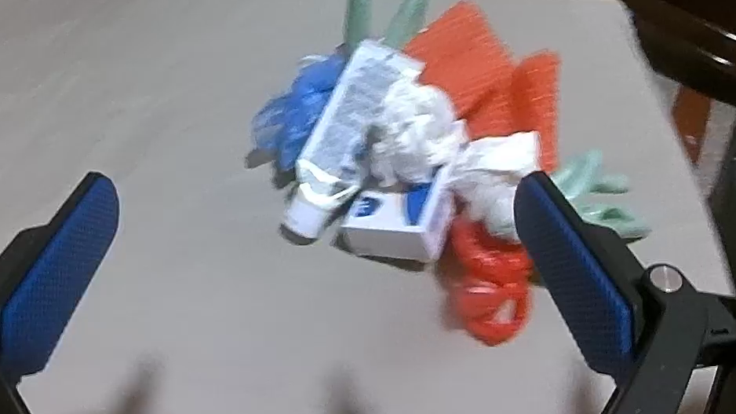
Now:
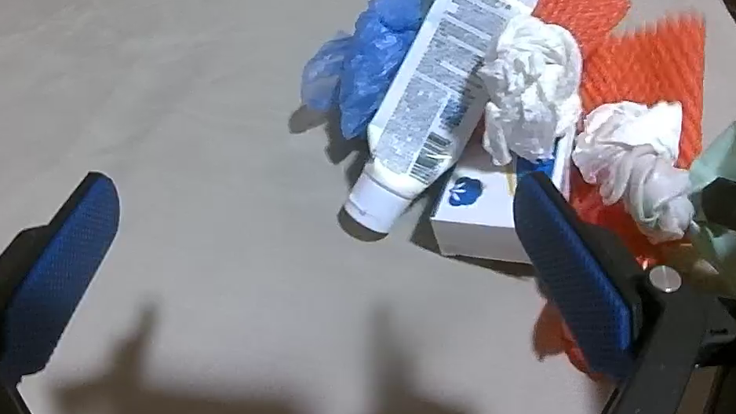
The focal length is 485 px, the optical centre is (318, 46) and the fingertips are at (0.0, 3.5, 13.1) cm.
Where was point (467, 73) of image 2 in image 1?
[369, 121]
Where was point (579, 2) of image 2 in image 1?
[464, 64]
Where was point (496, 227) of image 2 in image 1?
[395, 232]
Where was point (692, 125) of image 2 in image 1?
[550, 154]
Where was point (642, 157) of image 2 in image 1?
[499, 182]
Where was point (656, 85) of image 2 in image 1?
[522, 124]
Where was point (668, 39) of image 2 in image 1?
[532, 88]
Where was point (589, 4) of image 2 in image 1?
[472, 65]
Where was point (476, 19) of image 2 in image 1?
[374, 82]
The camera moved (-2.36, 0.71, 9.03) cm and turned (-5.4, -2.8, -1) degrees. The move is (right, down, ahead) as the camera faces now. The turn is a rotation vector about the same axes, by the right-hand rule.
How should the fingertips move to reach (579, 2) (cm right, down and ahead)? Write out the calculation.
Match in image 1: (464, 64)
Lens distortion: too large to triangulate
Depth ≈ 23.9 cm
Right of the camera ≈ 14.4 cm
Down from the camera ≈ -2.4 cm
Offset = (right, down, depth) - fingertips = (14.4, -2.4, 23.9) - (0.0, 3.5, 13.1) = (14.4, -5.9, 10.8) cm
Would closing now pinch that exact spot? no
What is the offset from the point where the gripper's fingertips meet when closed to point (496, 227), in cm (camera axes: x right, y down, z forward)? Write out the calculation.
Match in image 1: (395, 232)
Lens distortion: too large to triangulate
Depth ≈ 18.6 cm
Right of the camera ≈ 7.5 cm
Down from the camera ≈ 7.7 cm
Offset = (right, down, depth) - fingertips = (7.5, 7.7, 18.6) - (0.0, 3.5, 13.1) = (7.5, 4.2, 5.5) cm
Would closing now pinch that exact spot? no
